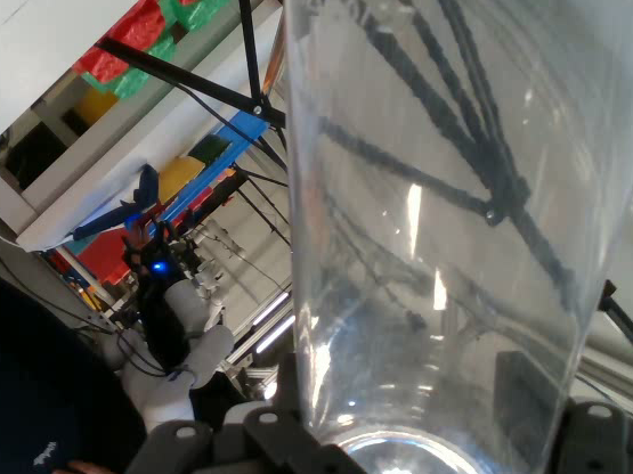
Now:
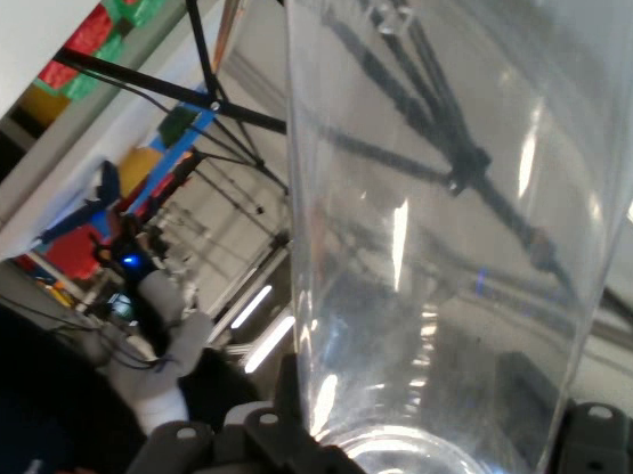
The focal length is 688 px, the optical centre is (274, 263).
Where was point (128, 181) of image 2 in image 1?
[167, 189]
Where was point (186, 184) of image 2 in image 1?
[227, 203]
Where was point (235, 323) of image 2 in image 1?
[259, 347]
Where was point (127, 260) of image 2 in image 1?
[156, 266]
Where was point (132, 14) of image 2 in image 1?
[187, 17]
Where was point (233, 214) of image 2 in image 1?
[270, 238]
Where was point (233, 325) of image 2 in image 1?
[257, 349]
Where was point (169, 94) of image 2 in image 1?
[212, 95]
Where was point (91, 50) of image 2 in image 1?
[142, 47]
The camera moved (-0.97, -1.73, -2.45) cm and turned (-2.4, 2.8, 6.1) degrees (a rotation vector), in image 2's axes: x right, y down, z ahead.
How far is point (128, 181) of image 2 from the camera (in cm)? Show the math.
Match in image 1: (167, 189)
Lens distortion: small
Without the rotation = (167, 189) rotated by (2.4, -2.8, -6.1) degrees = (123, 173)
Disparity in y = 173 - 181 = -8 px, too small to triangulate
Depth ≈ 167.2 cm
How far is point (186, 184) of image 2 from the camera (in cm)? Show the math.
Match in image 1: (227, 203)
Lens distortion: small
Without the rotation = (227, 203) rotated by (2.4, -2.8, -6.1) degrees = (185, 181)
Disparity in y = 181 - 184 = -3 px, too small to triangulate
Depth ≈ 513.7 cm
